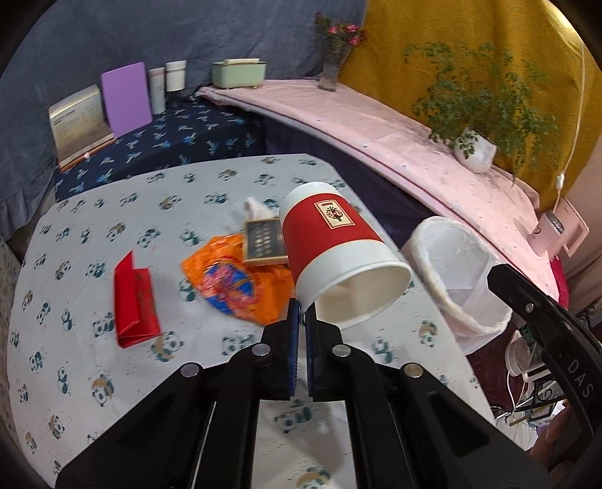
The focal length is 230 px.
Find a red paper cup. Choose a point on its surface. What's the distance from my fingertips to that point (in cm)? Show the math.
Where the fingertips would meet: at (301, 304), depth ≈ 13.1 cm
Red paper cup: at (343, 269), depth ≈ 10.1 cm
Forward = object depth − fingertip depth = 10.1 − 13.1 = -3.0 cm
Right of the fingertips ≈ 1.9 cm
Down from the fingertips ≈ -2.4 cm
Straight-line distance = √(forward² + right² + down²) = √((-3.0)² + 1.9² + (-2.4)²) = 4.3 cm
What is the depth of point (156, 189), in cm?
34.0
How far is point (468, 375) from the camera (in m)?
0.209
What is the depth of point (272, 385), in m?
0.066
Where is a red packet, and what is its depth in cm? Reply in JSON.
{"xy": [136, 323], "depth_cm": 18.2}
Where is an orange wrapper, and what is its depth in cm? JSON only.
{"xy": [256, 294], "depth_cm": 23.8}
